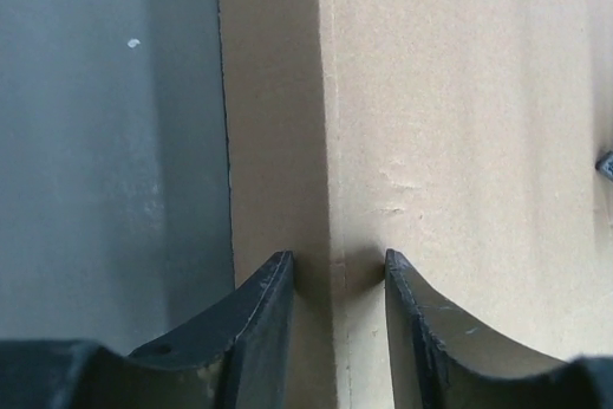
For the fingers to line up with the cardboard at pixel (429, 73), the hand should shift 3.2 centimetres to the right.
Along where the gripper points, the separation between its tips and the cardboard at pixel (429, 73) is 5.9 centimetres.
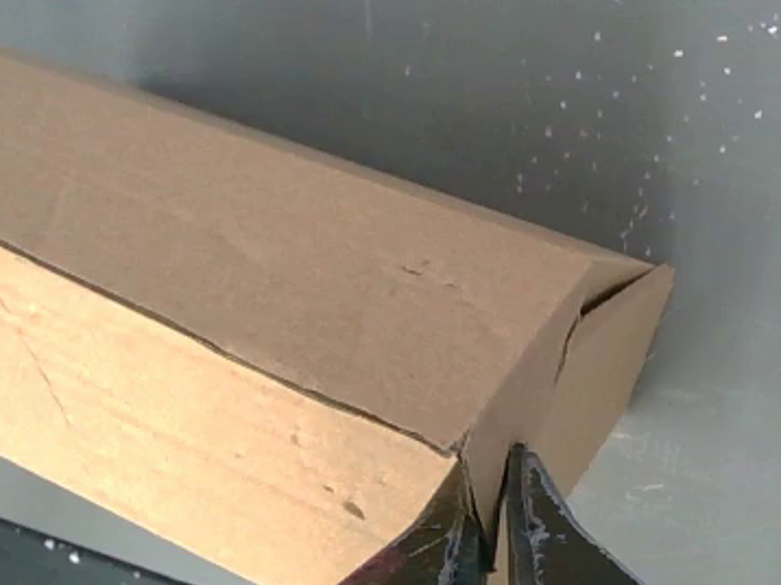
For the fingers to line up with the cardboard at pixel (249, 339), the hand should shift 4.3 centimetres to the left.
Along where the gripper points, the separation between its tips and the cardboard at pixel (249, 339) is 1.7 centimetres.
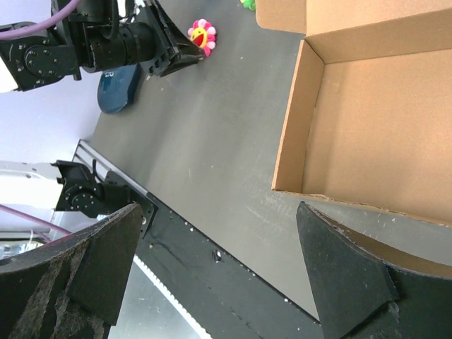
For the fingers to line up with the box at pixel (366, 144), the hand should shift 16.4 centimetres to the right.
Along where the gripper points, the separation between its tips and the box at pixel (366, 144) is 14.5 centimetres.
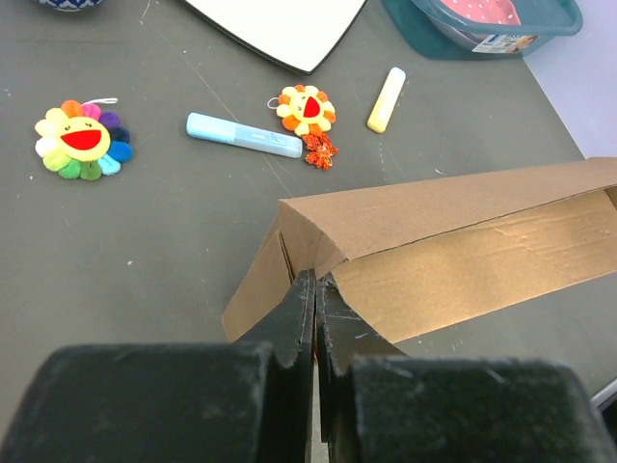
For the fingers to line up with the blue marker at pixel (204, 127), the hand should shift 10.8 centimetres to the left.
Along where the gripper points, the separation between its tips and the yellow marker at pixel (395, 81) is 39.5 centimetres.
